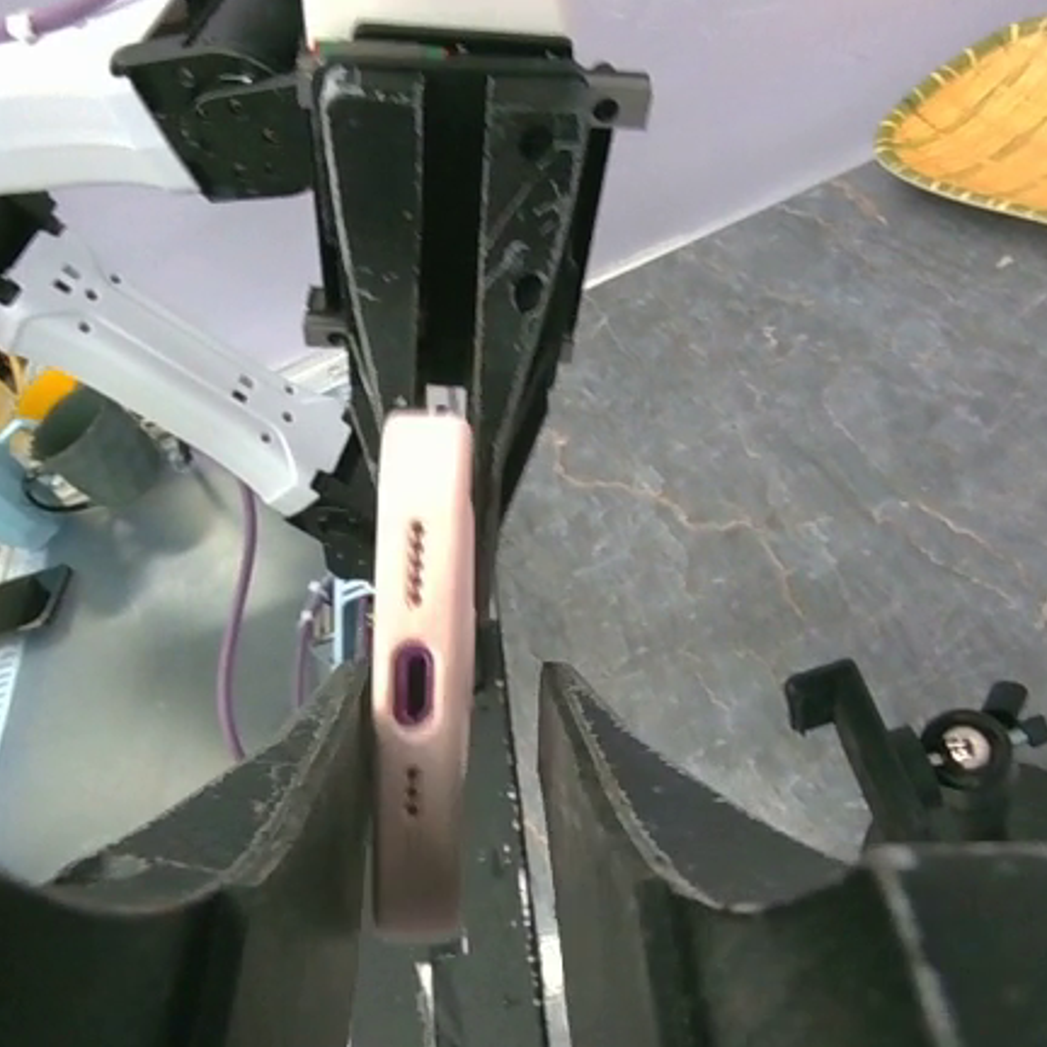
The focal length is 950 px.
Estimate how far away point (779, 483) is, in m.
0.592
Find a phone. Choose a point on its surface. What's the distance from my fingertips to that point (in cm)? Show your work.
Where the fingertips would meet: at (458, 684), depth ~ 14.9 cm
Phone: at (422, 624), depth ~ 12.4 cm
Forward = object depth - fingertip depth = 12.4 - 14.9 = -2.5 cm
Right of the fingertips ~ -0.4 cm
Down from the fingertips ~ -1.1 cm
Straight-line distance = sqrt(forward**2 + right**2 + down**2) = sqrt((-2.5)**2 + (-0.4)**2 + (-1.1)**2) = 2.8 cm
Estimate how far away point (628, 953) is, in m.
0.069
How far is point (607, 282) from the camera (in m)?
0.771
